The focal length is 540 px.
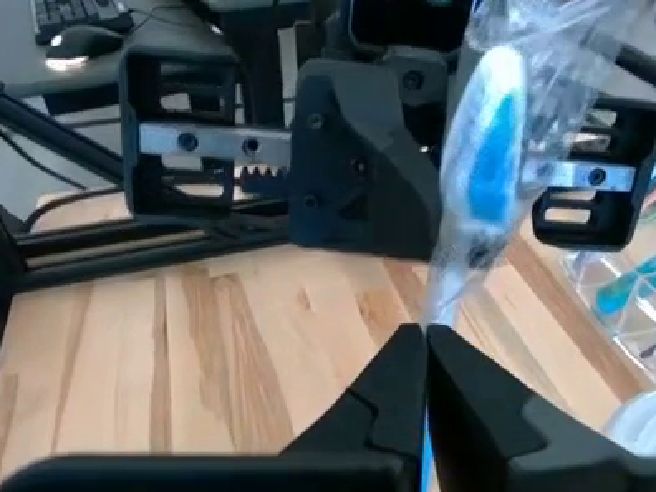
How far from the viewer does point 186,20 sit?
999 millimetres

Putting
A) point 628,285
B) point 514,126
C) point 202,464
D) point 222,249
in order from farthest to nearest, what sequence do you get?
point 222,249 > point 628,285 > point 514,126 > point 202,464

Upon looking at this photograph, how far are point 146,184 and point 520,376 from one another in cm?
36.7

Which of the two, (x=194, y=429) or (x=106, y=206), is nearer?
(x=194, y=429)

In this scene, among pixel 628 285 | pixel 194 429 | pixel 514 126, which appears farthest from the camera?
pixel 628 285

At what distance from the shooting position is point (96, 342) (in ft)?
1.636

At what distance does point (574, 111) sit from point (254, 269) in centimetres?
48.3

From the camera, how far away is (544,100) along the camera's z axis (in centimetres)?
10.1

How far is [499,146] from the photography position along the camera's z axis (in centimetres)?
9.7

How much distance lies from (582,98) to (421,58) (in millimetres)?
86

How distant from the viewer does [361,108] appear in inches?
5.80

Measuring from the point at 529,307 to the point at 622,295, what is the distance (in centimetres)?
8.4

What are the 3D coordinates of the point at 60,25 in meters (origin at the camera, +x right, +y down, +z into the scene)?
(-0.435, -0.361, 0.920)

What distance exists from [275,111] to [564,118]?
89.1cm

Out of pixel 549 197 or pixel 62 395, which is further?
pixel 62 395

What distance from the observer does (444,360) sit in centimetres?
8.5

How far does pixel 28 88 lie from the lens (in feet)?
2.633

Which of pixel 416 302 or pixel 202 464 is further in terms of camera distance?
pixel 416 302

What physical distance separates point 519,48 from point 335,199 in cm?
7.7

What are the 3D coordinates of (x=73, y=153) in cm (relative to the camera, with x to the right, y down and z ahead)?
(-21.9, -8.0, 48.6)

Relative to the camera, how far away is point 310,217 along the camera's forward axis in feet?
0.560

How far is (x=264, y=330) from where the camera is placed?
0.502 m

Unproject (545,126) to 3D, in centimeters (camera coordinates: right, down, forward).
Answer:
(4.3, -2.3, 10.2)
